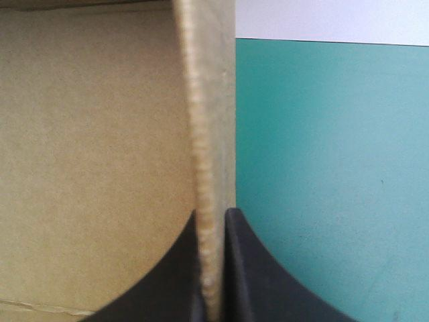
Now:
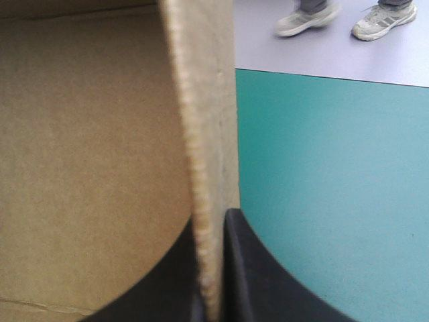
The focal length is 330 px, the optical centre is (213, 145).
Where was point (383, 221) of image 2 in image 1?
[356, 169]
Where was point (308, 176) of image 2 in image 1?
[290, 134]
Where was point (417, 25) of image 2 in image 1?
out of view
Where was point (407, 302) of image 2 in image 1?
[373, 239]
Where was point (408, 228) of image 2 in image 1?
[379, 175]
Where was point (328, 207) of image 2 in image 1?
[307, 160]
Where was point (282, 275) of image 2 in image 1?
on the gripper
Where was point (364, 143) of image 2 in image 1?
[344, 101]
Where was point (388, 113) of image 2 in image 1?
[368, 70]
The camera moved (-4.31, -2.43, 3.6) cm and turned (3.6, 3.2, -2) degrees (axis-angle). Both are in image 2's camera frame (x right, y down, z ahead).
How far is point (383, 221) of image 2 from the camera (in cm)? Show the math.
Match in image 1: (356, 169)
Lens distortion: small
With the camera's turn undone = (356, 169) rotated by (-3.6, -3.2, 2) degrees = (334, 194)
Shift in x = 334 - 383 = -49 px
Pixels from centre = 334 - 213 = 121 px
Depth = (focal length * move right - pixels from centre * move ahead) / shift = (330 * (-4.31) - 121 * 3.6) / (-49) = (-1422.3 - 435.6) / (-49) = -1857.9 / (-49) = 37.9 cm
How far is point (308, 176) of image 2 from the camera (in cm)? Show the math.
Match in image 1: (290, 134)
Lens distortion: small
With the camera's turn undone = (290, 134) rotated by (-3.6, -3.2, 2) degrees = (271, 157)
Shift in x = 271 - 308 = -37 px
Pixels from centre = 271 - 213 = 58 px
Depth = (focal length * move right - pixels from centre * move ahead) / shift = (330 * (-4.31) - 58 * 3.6) / (-37) = (-1422.3 - 208.8) / (-37) = -1631.1 / (-37) = 44.1 cm
